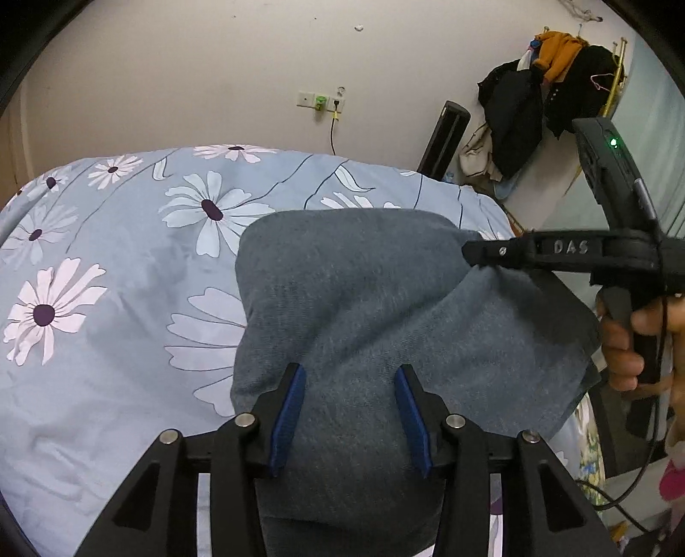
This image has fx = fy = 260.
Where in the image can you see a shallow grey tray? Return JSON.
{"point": null}
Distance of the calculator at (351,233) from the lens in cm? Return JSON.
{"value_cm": null}
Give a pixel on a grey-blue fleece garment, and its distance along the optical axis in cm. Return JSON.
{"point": [342, 300], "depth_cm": 12.5}
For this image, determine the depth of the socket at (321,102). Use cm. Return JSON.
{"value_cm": 115.0}
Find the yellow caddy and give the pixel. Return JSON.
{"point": null}
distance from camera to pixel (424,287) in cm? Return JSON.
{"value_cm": 13.7}
